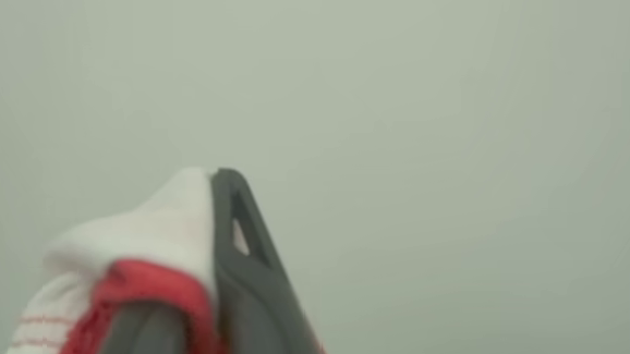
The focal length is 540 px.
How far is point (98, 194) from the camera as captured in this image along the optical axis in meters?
0.738

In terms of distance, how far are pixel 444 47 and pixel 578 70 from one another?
143 millimetres

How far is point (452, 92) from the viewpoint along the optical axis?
0.695m

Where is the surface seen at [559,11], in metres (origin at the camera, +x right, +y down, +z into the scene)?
(0.257, -0.178, 0.669)

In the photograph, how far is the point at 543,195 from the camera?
72.0cm

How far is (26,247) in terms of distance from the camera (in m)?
0.754

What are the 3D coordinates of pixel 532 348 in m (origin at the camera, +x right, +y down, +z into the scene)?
(0.277, 0.225, 0.770)

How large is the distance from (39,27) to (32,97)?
9.7 cm

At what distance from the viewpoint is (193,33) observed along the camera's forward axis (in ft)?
2.265

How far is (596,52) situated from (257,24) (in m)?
0.375

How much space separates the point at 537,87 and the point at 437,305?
0.292 metres

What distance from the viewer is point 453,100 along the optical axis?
69.7 centimetres

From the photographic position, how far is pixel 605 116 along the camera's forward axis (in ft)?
2.274

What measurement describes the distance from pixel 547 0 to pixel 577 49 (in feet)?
0.207

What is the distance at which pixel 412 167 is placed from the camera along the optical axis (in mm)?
718

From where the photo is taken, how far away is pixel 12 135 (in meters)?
0.723

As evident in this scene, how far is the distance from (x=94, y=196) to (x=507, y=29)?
0.561m

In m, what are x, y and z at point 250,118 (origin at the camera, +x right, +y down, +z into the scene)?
(-0.085, -0.078, 0.711)
